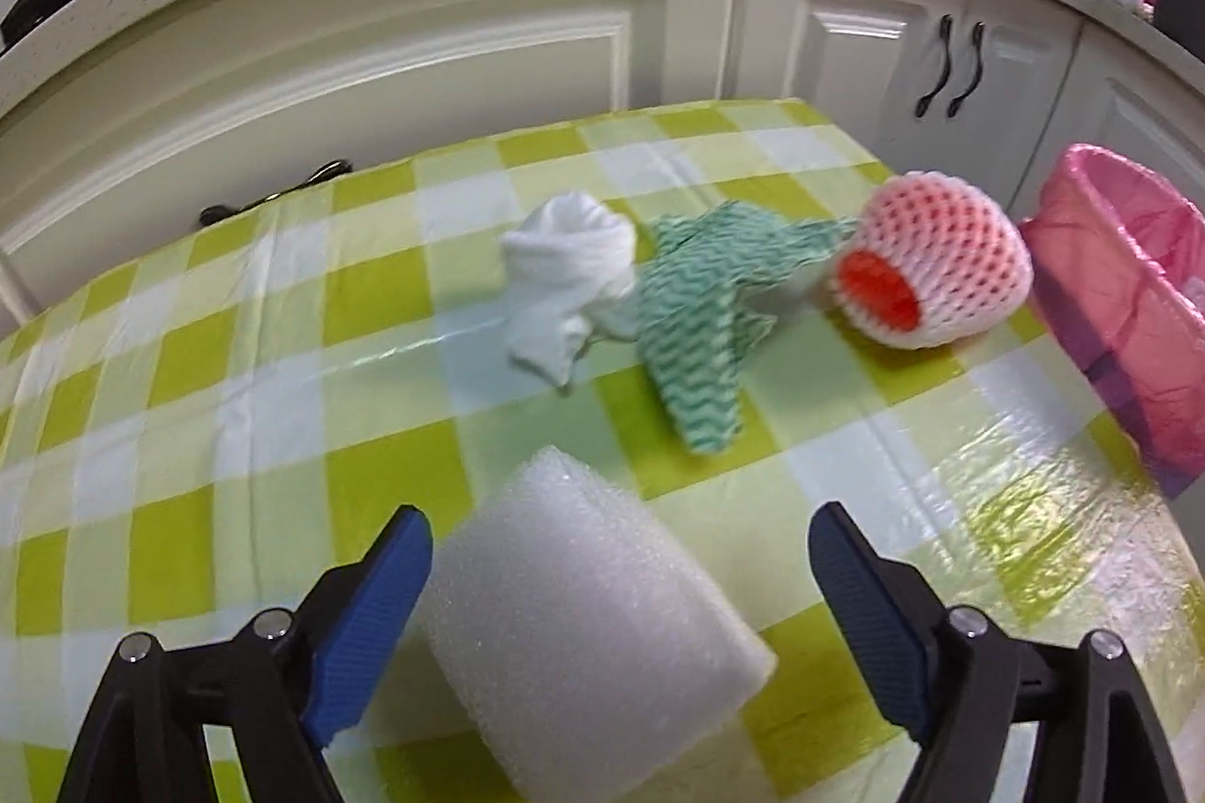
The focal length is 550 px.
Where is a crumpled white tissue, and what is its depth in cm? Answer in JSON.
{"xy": [570, 282], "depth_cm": 19.4}
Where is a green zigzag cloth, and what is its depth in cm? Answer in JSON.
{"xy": [695, 337], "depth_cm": 16.9}
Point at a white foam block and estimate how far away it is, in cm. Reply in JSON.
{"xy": [587, 655], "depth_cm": 12.6}
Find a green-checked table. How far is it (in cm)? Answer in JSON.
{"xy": [181, 407], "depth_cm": 20.4}
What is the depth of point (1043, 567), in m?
0.163
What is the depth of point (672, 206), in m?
0.292
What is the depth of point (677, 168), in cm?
31.9
